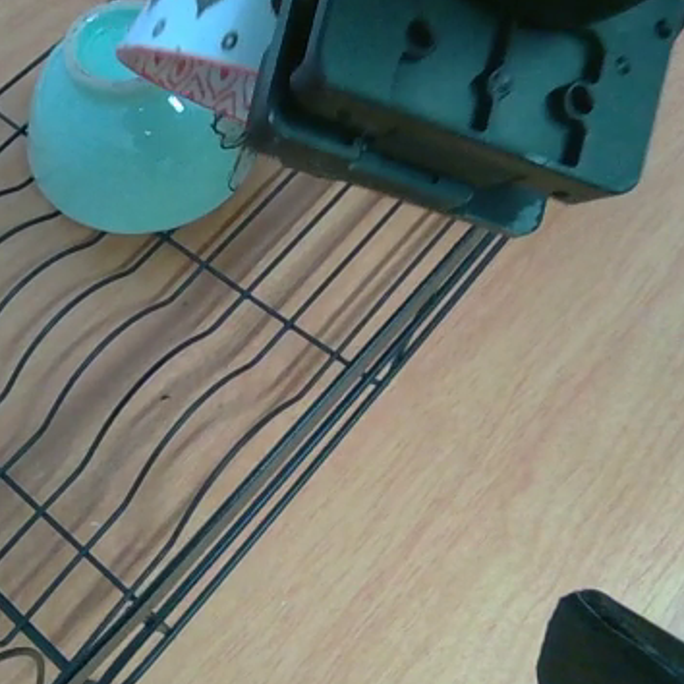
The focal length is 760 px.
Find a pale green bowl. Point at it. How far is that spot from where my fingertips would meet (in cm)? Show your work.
Where the fingertips would meet: at (234, 631), depth ≈ 9.5 cm
Pale green bowl: at (130, 157), depth ≈ 34.0 cm
Ahead = object depth - fingertip depth = 34.0 - 9.5 = 24.5 cm
Right of the fingertips ≈ -4.5 cm
Down from the fingertips ≈ -12.6 cm
Straight-line distance = √(ahead² + right² + down²) = √(24.5² + (-4.5)² + (-12.6)²) = 27.9 cm
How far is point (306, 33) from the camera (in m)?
0.137
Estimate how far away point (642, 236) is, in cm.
37.4
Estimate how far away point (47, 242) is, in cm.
39.2
